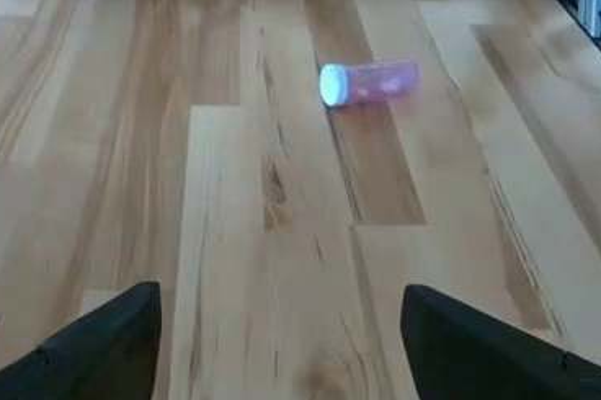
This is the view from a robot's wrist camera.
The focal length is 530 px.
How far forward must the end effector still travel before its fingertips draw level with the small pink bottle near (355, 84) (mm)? Around 251 mm forward.
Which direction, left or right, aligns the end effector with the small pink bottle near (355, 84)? Going by the photo, right.
